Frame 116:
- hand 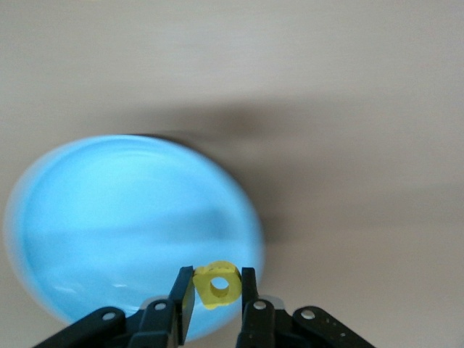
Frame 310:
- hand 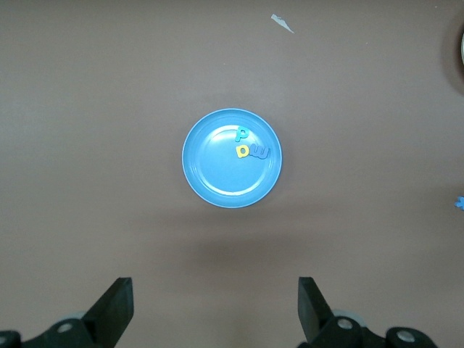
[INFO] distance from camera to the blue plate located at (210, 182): 57.7 centimetres.
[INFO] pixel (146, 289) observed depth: 61.4 centimetres.
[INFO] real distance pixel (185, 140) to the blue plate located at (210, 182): 9.8 centimetres.
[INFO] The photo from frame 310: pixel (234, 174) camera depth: 57.6 centimetres.
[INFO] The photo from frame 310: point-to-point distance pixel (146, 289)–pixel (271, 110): 46.8 centimetres.
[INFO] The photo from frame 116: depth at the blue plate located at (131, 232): 24.1 centimetres.
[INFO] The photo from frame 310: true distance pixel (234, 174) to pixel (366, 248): 32.1 centimetres.
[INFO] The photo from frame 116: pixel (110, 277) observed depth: 25.4 centimetres.
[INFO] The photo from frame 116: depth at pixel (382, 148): 22.6 centimetres.
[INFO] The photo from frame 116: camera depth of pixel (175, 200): 23.2 centimetres.
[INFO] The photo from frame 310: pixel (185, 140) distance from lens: 57.1 centimetres.
